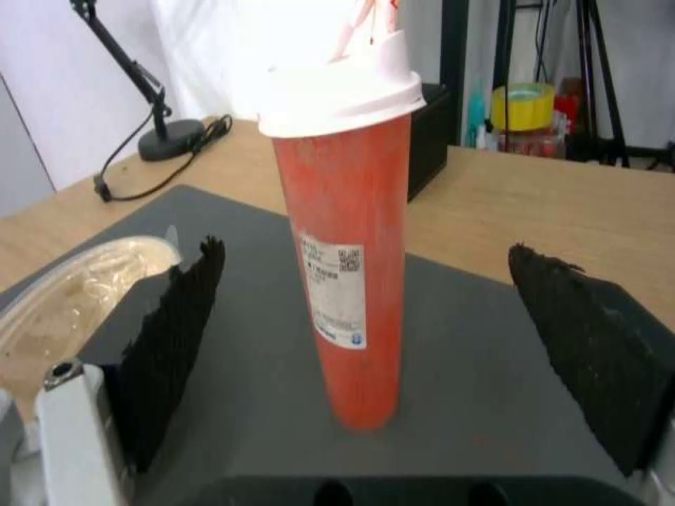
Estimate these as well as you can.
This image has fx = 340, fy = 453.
Estimate the true distance between the cup @ x=344, y=268 and the spot at x=631, y=93. I need it in cm. Format: JSON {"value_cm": 278}
How much further from the camera does the spot at x=453, y=470 appear to be than the cup @ x=344, y=268 (cm)? Format: JSON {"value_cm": 4}
Now determine: the spot at x=57, y=317 or the spot at x=391, y=366, which is farther from the camera? Format: JSON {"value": "spot at x=57, y=317"}
Now determine: the spot at x=228, y=336 or the spot at x=593, y=109, which is farther from the camera? Format: JSON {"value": "spot at x=593, y=109"}
